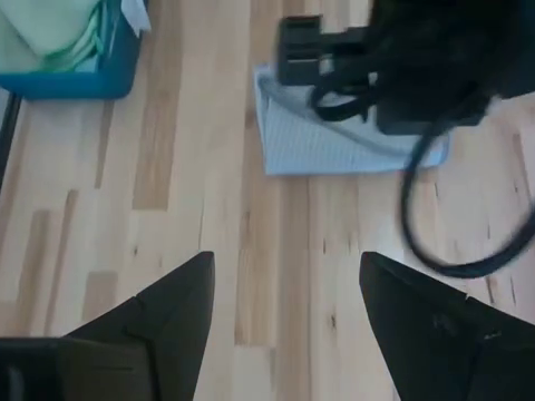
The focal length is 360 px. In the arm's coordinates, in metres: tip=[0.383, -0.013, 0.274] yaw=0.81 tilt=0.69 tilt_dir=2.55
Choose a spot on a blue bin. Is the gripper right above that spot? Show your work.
Blue bin: pixel (104, 84)
Where the gripper would land: (299, 304)
Offset right in the picture ≈ -0.229 m
Offset up in the picture ≈ 0.260 m
Picture right, in the arm's axes = (cos(yaw), sin(yaw)) = (cos(0.81), sin(0.81)) = (0.689, 0.724)
Picture up, in the arm's axes = (-sin(yaw), cos(yaw)) = (-0.724, 0.689)
Move = offset right × picture right + offset up × picture up = -0.229 × (0.689, 0.724) + 0.260 × (-0.724, 0.689) = (-0.346, 0.013) m
Goal = tip + move = (0.383, -0.013) + (-0.346, 0.013) = (0.037, 0.000) m
Distance to move = √((-0.346)² + 0.013²) = 0.346 m
Lined up (within 0.02 m)? 0.346 ≥ 0.02, so no
